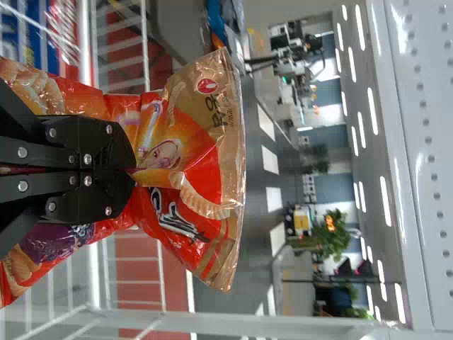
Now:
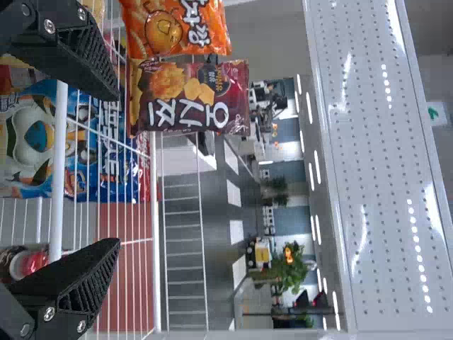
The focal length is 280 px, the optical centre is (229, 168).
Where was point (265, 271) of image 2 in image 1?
[305, 239]
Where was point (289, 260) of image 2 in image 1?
[330, 227]
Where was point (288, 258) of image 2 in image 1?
[329, 225]
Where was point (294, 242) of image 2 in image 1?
[336, 210]
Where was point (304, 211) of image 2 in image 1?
[346, 178]
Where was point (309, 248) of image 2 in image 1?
[352, 216]
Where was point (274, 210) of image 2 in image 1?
[315, 177]
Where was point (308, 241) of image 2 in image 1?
[352, 209]
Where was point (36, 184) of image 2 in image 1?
out of view
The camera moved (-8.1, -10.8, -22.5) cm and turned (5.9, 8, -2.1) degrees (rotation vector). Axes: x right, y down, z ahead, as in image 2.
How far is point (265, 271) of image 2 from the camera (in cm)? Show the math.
Same point in image 1: (305, 239)
Lens distortion: small
Corrected for the turn = (305, 239) rotated by (-5.9, -8, 2.1) degrees = (263, 270)
Parallax in x = 263 - 265 = -2 px, too small to triangulate
Depth ≈ 716.1 cm
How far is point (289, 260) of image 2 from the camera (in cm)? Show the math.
Same point in image 1: (330, 227)
Lens distortion: small
Corrected for the turn = (330, 227) rotated by (-5.9, -8, 2.1) degrees = (287, 258)
Parallax in x = 287 - 289 = -2 px, too small to triangulate
Depth ≈ 724.4 cm
